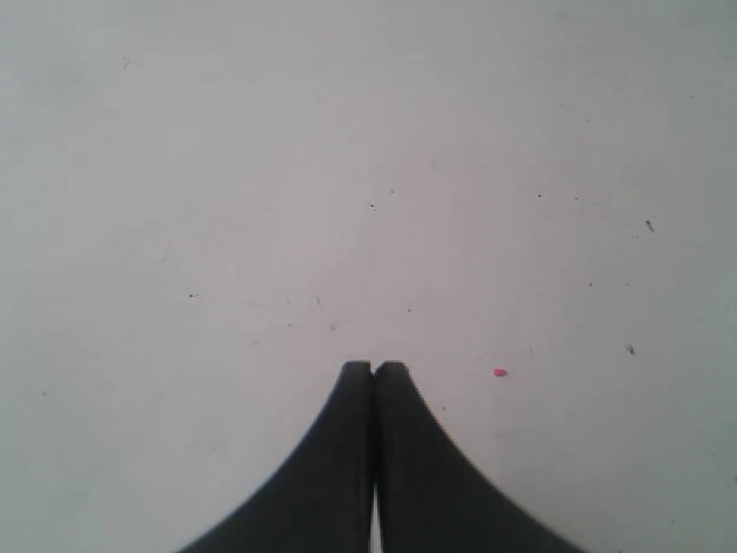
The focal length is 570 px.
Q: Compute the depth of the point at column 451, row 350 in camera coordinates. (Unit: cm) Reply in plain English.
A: That's 25.7 cm.
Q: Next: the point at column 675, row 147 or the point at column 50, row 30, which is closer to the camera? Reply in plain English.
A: The point at column 675, row 147 sits closer.
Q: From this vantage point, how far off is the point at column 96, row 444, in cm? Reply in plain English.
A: Maybe 24.8 cm.
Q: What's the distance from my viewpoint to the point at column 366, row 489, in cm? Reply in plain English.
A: That's 7.6 cm.
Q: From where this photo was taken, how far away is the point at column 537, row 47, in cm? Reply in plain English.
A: The camera is 39.7 cm from the point at column 537, row 47.
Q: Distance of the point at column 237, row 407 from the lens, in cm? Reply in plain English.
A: It's about 25.1 cm away.
